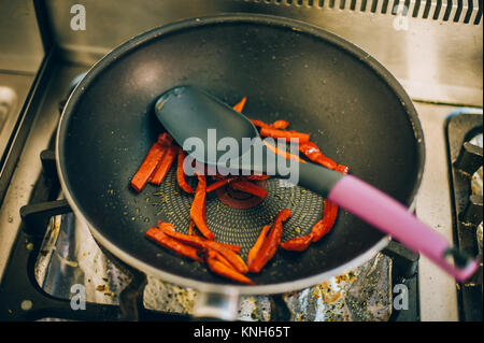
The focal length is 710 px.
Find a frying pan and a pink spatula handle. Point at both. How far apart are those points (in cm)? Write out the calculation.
Frying pan: pixel (272, 91), depth ≈ 64.2 cm
Pink spatula handle: pixel (399, 225), depth ≈ 47.1 cm
Gap across the image ≈ 13.2 cm
Depth gap = 64.2 - 47.1 = 17.1 cm
Straight-line distance = √(gap across the image² + depth gap²) = √(13.2² + 17.1²) = 21.6 cm
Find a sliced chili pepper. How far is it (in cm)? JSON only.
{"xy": [193, 238], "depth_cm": 56.1}
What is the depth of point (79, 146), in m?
0.556
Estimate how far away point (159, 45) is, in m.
0.604
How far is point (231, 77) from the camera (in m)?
0.639
